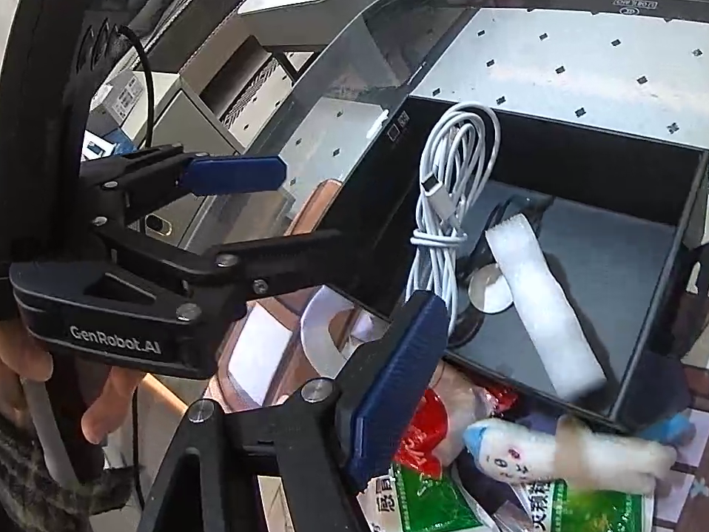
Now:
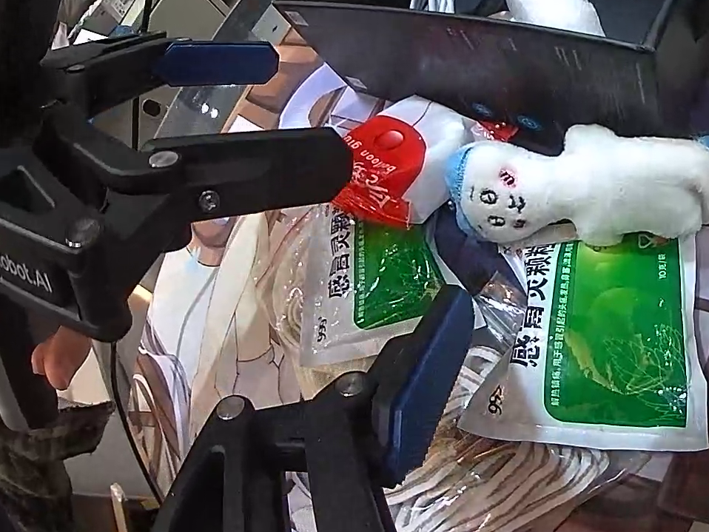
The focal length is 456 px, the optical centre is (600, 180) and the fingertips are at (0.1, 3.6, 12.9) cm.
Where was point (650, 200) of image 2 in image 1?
[618, 478]
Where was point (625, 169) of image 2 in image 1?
[600, 460]
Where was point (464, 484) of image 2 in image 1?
out of view
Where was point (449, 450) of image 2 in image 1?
out of view
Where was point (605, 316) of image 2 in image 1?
out of view
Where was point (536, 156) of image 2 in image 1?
[534, 437]
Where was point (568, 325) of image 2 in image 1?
out of view
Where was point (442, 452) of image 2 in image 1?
out of view
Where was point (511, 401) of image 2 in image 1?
out of view
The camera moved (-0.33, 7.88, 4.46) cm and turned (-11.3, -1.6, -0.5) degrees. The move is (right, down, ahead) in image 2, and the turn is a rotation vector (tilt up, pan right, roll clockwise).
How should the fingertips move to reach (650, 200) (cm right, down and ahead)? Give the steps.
In image 1: (618, 478)
Lens distortion: too large to triangulate
Depth by eye ≈ 12.3 cm
Right of the camera = (x - centre x) × depth / focal length = (650 - 600) × 12.3 / 456 = 1.3 cm
Down from the camera = (y - centre y) × depth / focal length = (200 - 180) × 12.3 / 456 = 0.5 cm
Offset = (right, down, depth) - fingertips = (1.3, 0.5, 12.3) - (0.1, 3.6, 12.9) = (1.2, -3.1, -0.6) cm
If I closed now, would that point be between the fingertips? no
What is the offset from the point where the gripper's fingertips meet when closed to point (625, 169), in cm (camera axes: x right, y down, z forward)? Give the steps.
In image 1: (600, 460)
Lens distortion: too large to triangulate
Depth by eye ≈ 12.4 cm
Right of the camera = (x - centre x) × depth / focal length = (625 - 600) × 12.4 / 456 = 0.7 cm
Down from the camera = (y - centre y) × depth / focal length = (169 - 180) × 12.4 / 456 = -0.3 cm
Offset = (right, down, depth) - fingertips = (0.7, -0.3, 12.4) - (0.1, 3.6, 12.9) = (0.6, -3.9, -0.5) cm
If I closed now, would that point be between the fingertips? no
